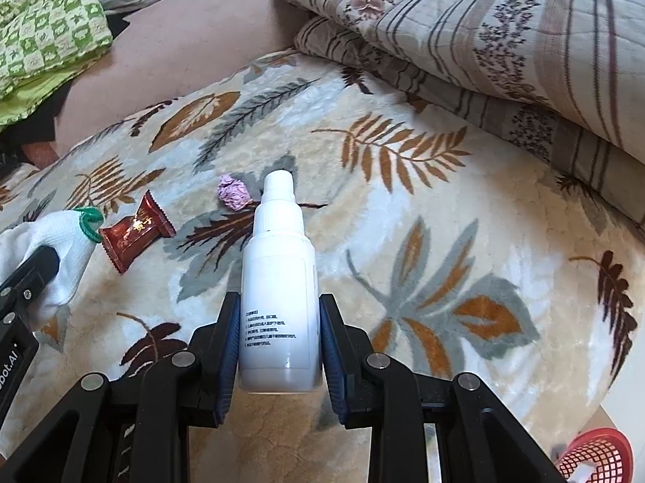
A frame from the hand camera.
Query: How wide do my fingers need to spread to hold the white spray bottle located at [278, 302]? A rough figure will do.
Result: 3 cm
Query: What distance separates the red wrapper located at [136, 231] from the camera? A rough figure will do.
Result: 26 cm
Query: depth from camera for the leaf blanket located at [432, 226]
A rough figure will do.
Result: 22 cm
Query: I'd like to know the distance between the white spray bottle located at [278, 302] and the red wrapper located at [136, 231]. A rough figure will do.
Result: 21 cm
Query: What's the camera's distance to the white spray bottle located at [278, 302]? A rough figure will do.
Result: 10 cm
